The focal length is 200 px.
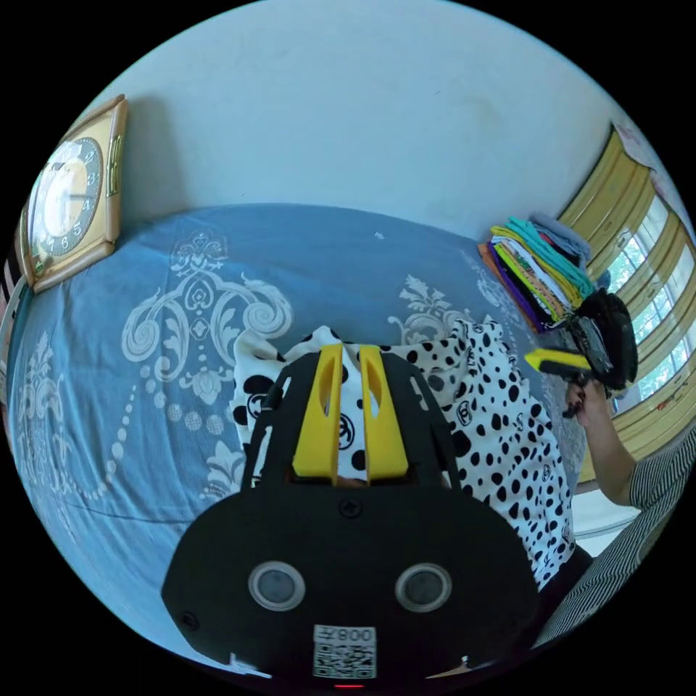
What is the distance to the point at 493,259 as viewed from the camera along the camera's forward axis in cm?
67.8

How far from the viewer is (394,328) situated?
0.348 meters

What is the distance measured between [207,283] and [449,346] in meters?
0.442

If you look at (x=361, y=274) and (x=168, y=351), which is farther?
(x=361, y=274)

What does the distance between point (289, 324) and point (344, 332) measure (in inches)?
3.28

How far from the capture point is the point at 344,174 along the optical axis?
16.96 inches

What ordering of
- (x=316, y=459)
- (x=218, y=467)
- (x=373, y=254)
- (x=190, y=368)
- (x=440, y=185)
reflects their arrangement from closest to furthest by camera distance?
(x=316, y=459) → (x=218, y=467) → (x=190, y=368) → (x=373, y=254) → (x=440, y=185)

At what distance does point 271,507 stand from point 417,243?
670mm

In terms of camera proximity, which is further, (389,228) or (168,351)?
(389,228)

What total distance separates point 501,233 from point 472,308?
447 mm

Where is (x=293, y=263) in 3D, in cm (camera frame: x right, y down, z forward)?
(-10.6, -16.5, 34.5)

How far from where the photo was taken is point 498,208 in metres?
0.689

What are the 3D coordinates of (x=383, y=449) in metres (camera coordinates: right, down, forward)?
(0.012, 0.035, 0.068)

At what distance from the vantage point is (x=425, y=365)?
0.326 meters

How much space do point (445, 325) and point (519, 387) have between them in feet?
0.772

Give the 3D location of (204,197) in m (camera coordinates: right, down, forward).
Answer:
(-0.365, -0.390, 0.336)

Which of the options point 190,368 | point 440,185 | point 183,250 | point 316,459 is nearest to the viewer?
point 316,459

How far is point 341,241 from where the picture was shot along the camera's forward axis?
42.3cm

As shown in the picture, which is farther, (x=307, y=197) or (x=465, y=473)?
(x=307, y=197)

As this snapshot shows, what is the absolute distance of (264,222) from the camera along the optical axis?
0.381 metres

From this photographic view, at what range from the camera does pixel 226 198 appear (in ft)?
1.207

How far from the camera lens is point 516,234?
1.744 feet

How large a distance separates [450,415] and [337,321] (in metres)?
0.233
